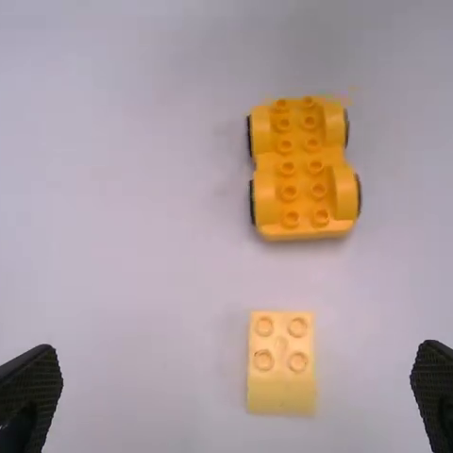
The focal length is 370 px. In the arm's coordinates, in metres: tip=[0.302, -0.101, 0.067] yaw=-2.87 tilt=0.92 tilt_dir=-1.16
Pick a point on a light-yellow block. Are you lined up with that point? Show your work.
Light-yellow block: pixel (281, 362)
Spot straight below the gripper: (269, 382)
Error right in the image: about 0.007 m
Error up in the image: about 0.009 m
Image right, in the arm's axes = (cos(yaw), sin(yaw)) = (cos(-2.87), sin(-2.87)) = (-0.963, -0.268)
Image up, in the arm's axes = (-sin(yaw), cos(yaw)) = (0.268, -0.963)
Move = error right * image right + error up * image up = 0.007 * (-0.963, -0.268) + 0.009 * (0.268, -0.963) = (-0.004, -0.011) m
New position = tip + move = (0.302, -0.101) + (-0.004, -0.011) = (0.298, -0.112) m
Length of the move = sqrt((-0.004)^2 + (-0.011)^2) = 0.012 m
Lined up (within 0.02 m)? 0.012 < 0.02, so yes
